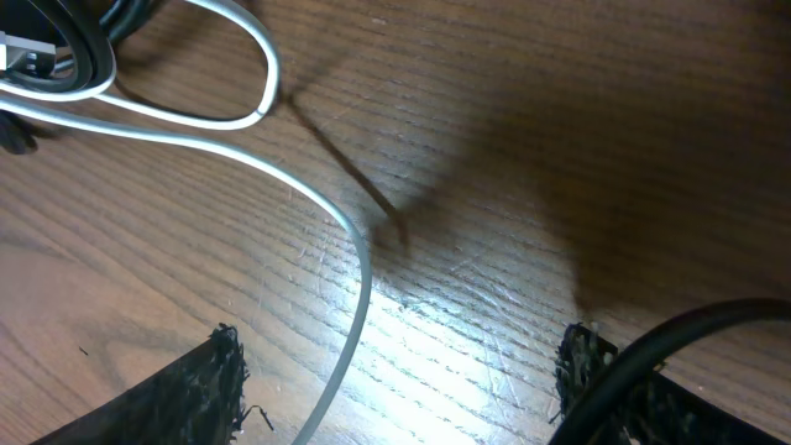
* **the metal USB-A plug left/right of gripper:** Left
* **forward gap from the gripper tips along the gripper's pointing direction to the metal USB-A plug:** 9cm
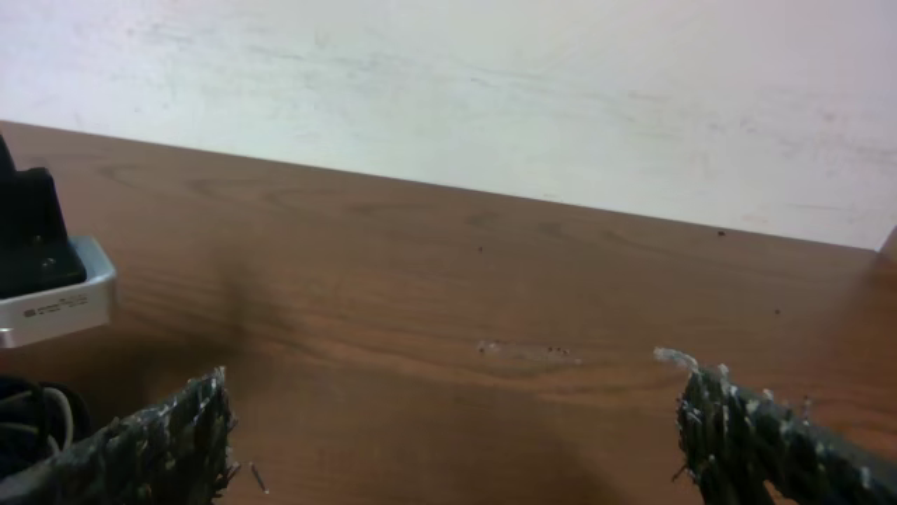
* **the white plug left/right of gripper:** Left
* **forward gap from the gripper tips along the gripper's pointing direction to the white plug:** 8cm
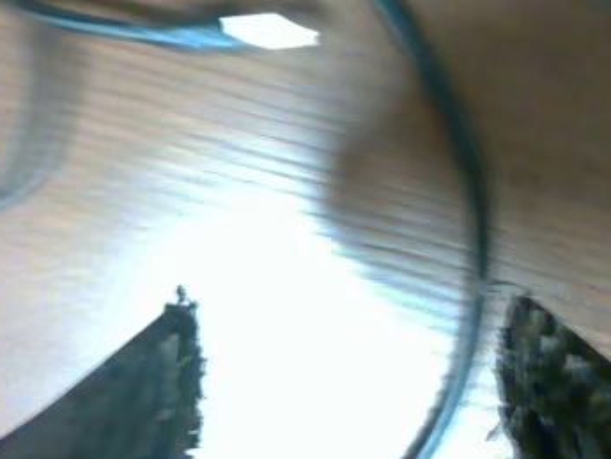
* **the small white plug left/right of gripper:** Left
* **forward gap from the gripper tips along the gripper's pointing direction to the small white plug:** 6cm
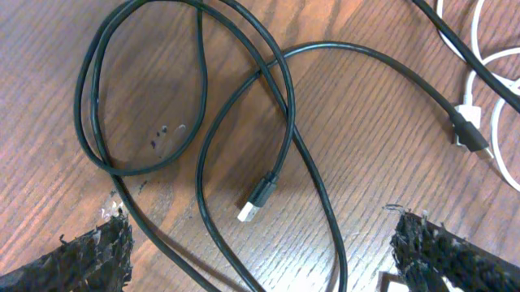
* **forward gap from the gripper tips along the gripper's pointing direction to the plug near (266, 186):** 6cm
